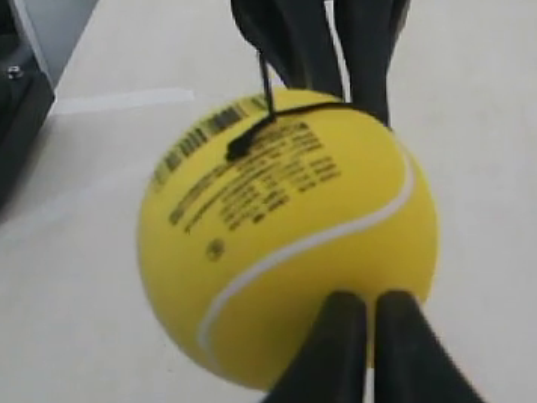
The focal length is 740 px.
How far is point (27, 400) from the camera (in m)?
0.347
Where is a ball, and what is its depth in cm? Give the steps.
Location: (320, 212)
Endpoints: (150, 301), (409, 155)
Size in pixels = sqrt((409 - 150)^2 + (301 - 155)^2) = 297 px
Actual size: about 4.9 cm
Depth = focal length * actual size / size in pixels = 740 * 4.9 / 297 = 12.2 cm
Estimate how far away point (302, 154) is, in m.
0.123
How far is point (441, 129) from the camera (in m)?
0.486
